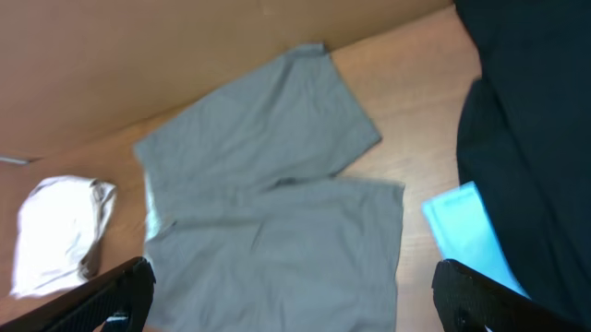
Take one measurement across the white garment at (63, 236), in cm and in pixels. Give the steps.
True size ≈ 26.0 cm
Edges: (58, 289), (70, 176)
Size in the image = √((70 − 58)² + (289 − 176)²) = 114 px
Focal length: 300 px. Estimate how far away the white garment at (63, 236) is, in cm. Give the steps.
Depth = focal length × true size / size in the image = 300 × 26.0 / 114 = 68.4 cm
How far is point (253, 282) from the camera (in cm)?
54.7
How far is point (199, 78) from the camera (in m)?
0.65
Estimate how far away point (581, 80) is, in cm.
41.5
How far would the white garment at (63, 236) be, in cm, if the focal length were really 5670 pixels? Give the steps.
Depth = focal length × true size / size in the image = 5670 × 26.0 / 114 = 1293.2 cm
